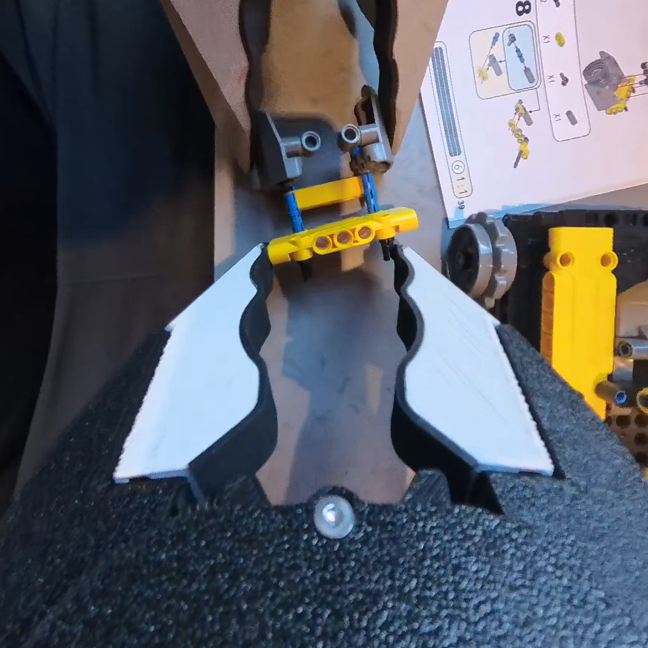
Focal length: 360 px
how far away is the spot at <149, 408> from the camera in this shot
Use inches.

3.0 in

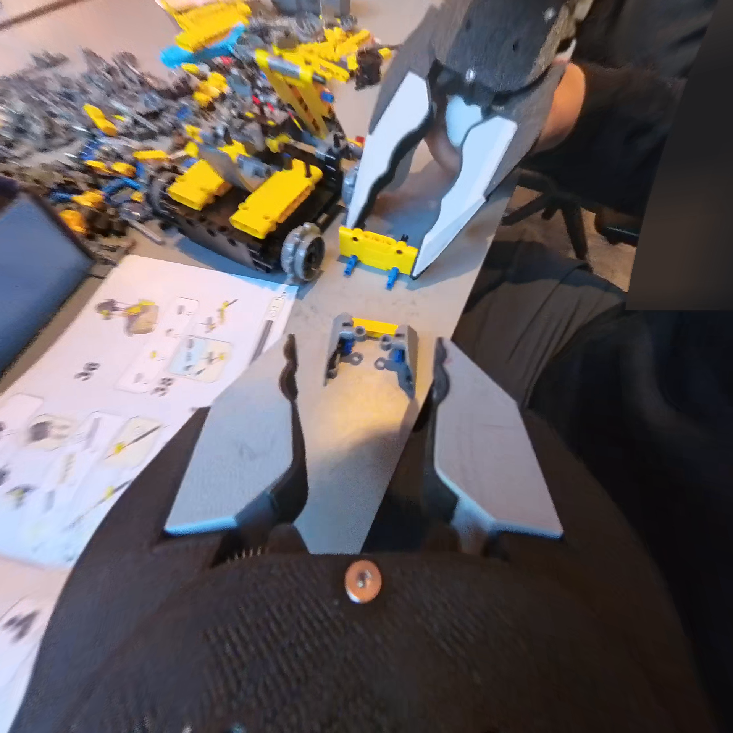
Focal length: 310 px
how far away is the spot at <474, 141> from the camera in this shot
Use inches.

7.3 in

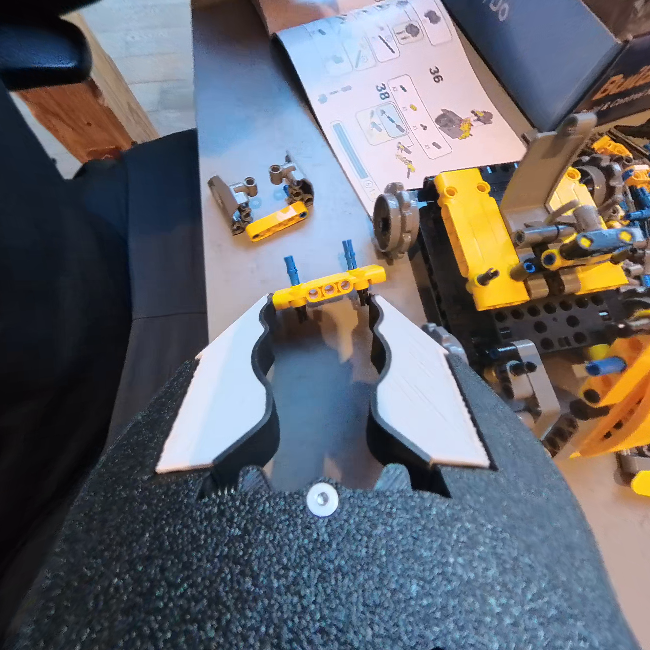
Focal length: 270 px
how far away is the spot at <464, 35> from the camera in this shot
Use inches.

8.8 in

